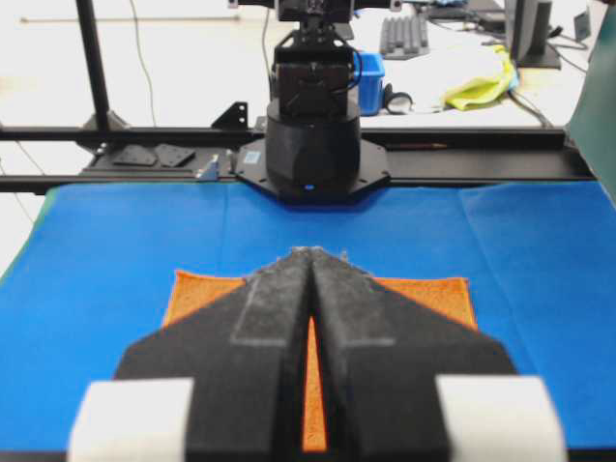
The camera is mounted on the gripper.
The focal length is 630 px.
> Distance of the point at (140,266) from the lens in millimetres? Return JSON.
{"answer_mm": 629}
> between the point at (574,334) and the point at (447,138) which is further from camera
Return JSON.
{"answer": "point at (447,138)"}
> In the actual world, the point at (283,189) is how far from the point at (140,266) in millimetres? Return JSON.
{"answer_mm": 194}
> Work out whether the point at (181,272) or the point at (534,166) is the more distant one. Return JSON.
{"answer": "point at (534,166)"}
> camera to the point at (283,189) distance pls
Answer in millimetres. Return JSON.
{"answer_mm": 734}
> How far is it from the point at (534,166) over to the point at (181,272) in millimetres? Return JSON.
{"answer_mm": 495}
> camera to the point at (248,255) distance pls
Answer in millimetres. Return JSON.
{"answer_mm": 647}
